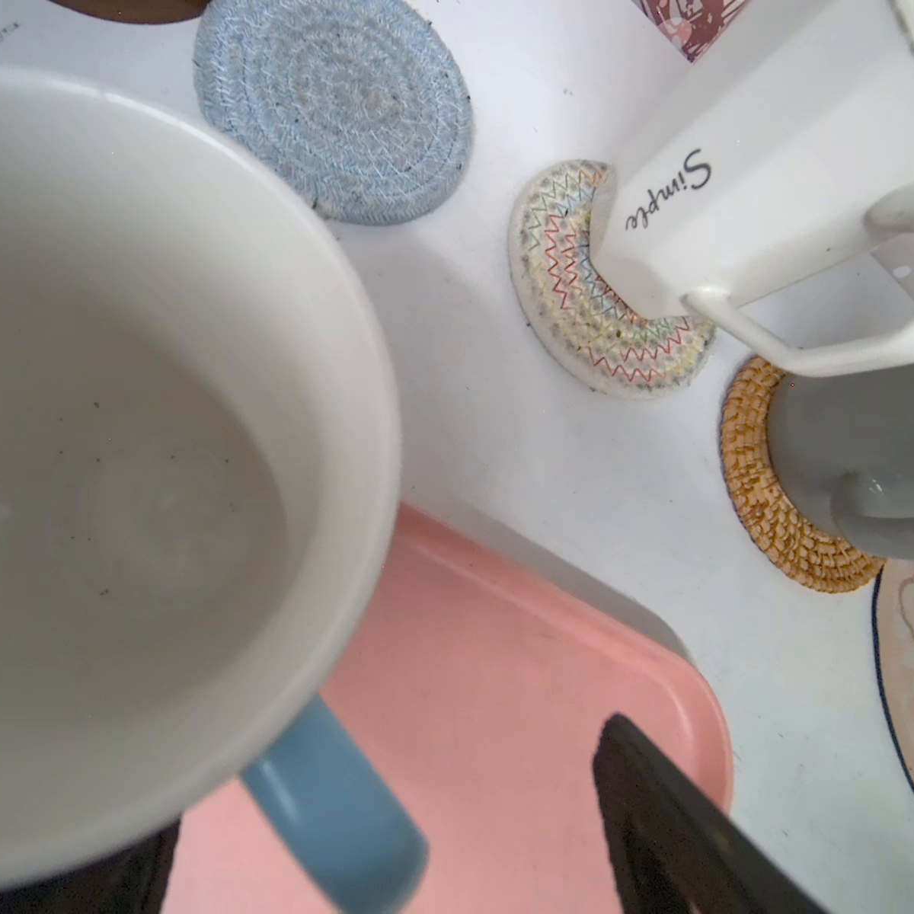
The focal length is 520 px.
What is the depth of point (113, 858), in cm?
7.3
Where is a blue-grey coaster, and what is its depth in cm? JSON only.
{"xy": [333, 87], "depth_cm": 19.8}
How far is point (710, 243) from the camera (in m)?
0.165
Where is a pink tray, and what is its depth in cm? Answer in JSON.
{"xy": [480, 680], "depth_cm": 17.2}
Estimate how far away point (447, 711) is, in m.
0.166
